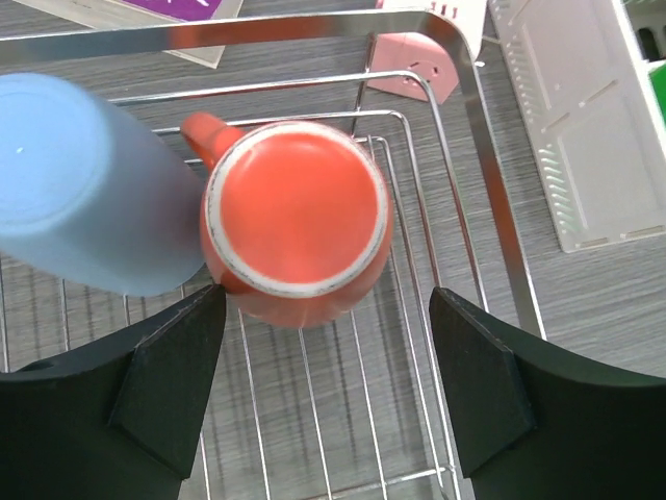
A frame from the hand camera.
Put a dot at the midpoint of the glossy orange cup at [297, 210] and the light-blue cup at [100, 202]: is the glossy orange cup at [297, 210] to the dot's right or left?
right
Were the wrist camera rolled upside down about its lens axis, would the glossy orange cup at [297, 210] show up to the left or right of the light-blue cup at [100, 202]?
left
